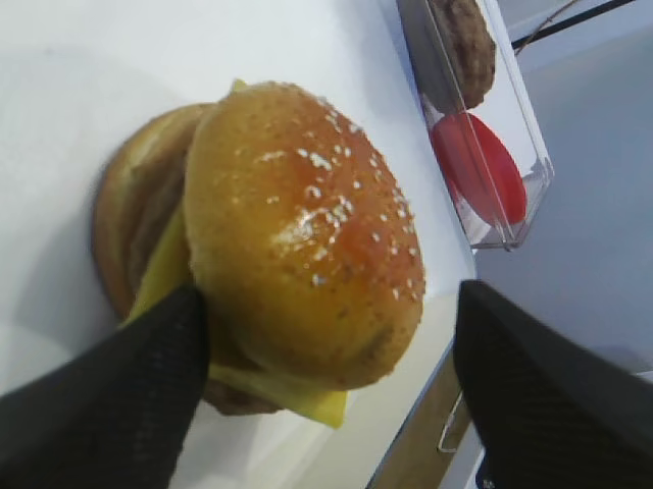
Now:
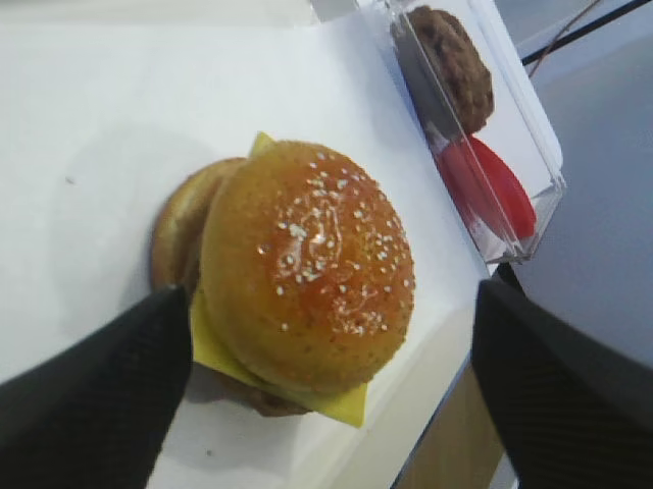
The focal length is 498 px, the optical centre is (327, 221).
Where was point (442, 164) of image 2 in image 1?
[434, 138]
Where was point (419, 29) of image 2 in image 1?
out of view
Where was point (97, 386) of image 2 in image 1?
on the gripper
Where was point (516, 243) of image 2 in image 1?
[507, 229]
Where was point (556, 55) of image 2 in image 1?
[538, 45]
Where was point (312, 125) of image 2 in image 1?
[301, 78]
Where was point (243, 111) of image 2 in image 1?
[222, 49]
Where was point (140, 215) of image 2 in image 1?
[85, 160]
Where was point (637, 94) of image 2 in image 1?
[611, 92]
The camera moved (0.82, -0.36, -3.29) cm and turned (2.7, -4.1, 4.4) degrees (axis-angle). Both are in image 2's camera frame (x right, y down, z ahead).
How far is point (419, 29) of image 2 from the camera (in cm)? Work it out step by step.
Match in image 1: out of view, so can't triangulate
Estimated depth: about 31.9 cm
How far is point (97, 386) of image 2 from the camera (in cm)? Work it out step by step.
Match in image 1: it moves with the camera, so can't triangulate
Estimated depth: about 7.7 cm
